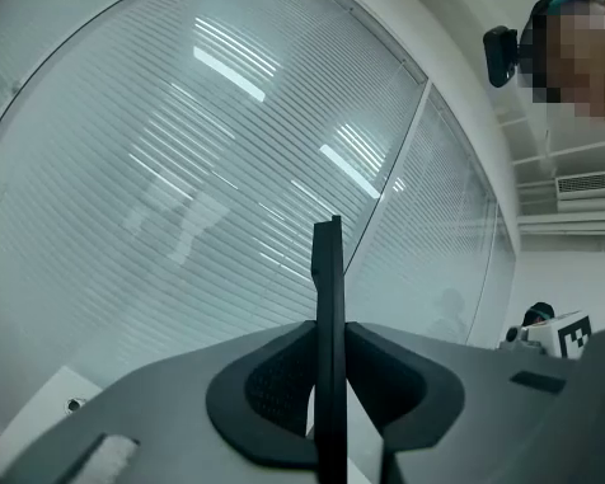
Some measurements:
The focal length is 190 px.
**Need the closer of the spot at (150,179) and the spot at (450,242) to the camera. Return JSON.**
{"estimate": "spot at (150,179)"}

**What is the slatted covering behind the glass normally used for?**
Blocking light and giving privacy

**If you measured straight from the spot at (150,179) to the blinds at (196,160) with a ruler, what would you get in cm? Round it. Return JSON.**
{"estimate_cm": 10}

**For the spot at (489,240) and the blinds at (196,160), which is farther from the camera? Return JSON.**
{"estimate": "spot at (489,240)"}

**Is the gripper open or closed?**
The gripper looks closed, with its black fingers together in the middle.

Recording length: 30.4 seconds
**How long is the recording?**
The recording is 30.4 seconds long.

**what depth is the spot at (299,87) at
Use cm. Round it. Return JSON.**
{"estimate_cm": 45}

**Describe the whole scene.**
This is a tilted, wide-angle indoor view with a grey and black gripper at the bottom. Behind it are large glass panels with pale slatted blinds, and bright ceiling lights reflect in the glass. On the right are a person's pixelated face near the top, a vent high up, and a white object with a black-and-white square marker.

